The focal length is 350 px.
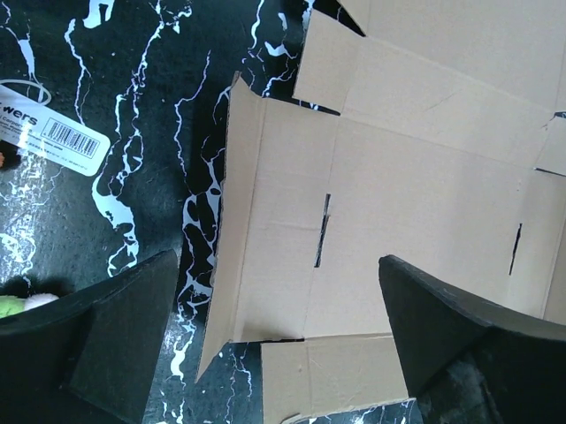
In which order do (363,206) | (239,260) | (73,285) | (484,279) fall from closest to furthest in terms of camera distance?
(73,285)
(239,260)
(363,206)
(484,279)

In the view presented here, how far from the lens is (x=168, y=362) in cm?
23.9

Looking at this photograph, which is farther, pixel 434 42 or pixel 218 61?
pixel 434 42

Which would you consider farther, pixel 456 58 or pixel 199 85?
pixel 456 58

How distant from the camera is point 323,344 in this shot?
289mm

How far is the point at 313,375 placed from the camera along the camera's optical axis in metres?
0.27

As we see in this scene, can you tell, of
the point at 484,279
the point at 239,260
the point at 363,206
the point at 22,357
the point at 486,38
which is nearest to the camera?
the point at 22,357

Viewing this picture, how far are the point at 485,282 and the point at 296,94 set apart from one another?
0.968 feet

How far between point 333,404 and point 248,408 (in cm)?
6.8

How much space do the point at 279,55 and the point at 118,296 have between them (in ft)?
0.66

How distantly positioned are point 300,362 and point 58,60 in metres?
0.26

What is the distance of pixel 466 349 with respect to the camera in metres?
0.08

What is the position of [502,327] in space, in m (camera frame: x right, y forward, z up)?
(0.045, 0.070, -0.023)

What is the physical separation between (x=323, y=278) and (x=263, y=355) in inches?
2.97

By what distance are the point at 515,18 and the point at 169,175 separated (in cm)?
35.7

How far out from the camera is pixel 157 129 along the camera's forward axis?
0.21m

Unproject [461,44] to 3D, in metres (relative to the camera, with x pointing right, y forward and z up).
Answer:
(0.159, 0.306, 0.153)

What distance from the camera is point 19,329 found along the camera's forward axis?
0.207 ft

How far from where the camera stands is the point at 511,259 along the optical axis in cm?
38.2

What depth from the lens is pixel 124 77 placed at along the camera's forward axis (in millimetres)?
202

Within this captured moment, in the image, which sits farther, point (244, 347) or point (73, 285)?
point (244, 347)

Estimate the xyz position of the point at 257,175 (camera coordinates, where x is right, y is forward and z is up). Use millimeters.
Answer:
(-19, 245, 28)

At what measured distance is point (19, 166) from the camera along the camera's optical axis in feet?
0.61
